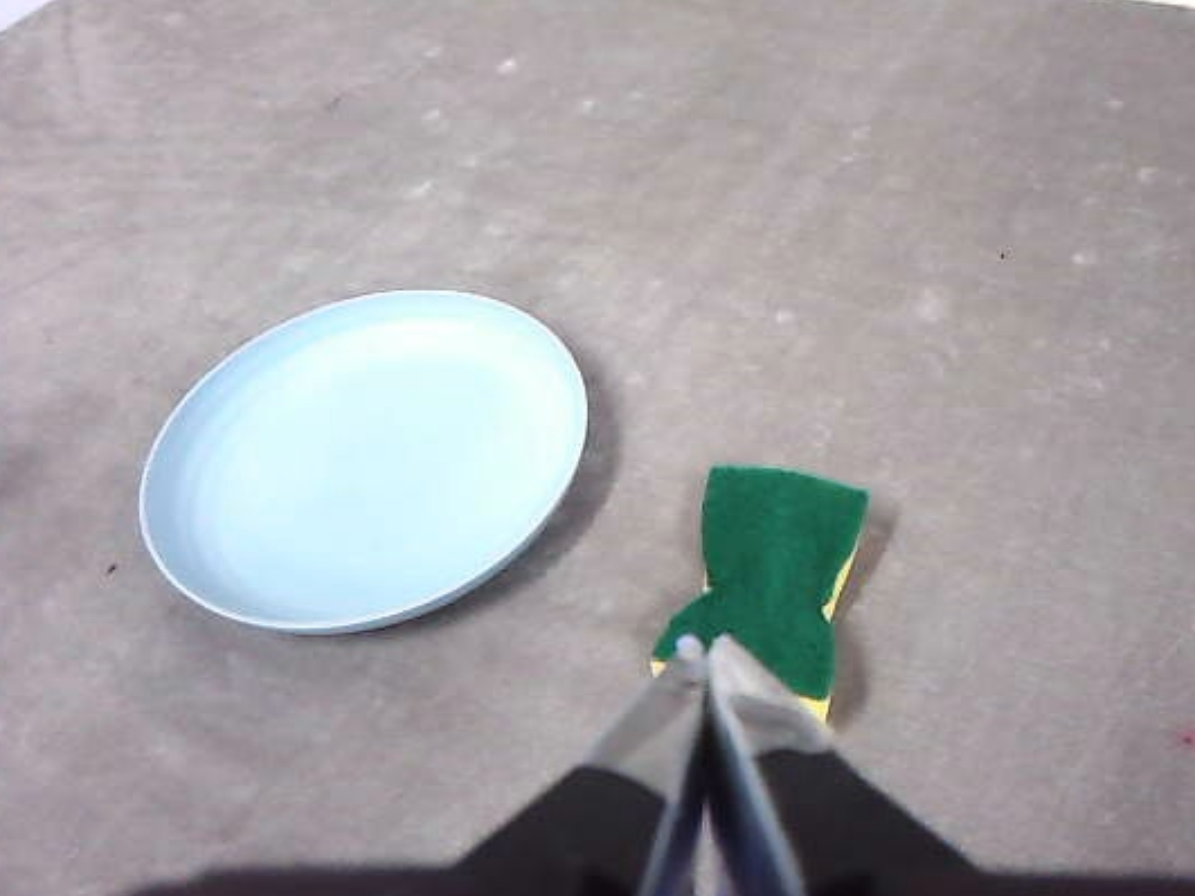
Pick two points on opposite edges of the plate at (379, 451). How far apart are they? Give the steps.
Actual size ~ 19.9 cm
Opposite edges: (150, 548), (578, 377)
Size in the image = sqrt((578 - 150)**2 + (548 - 377)**2) = 461 px
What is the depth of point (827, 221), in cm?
57.6
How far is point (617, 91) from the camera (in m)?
0.68
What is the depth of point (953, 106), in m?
0.64
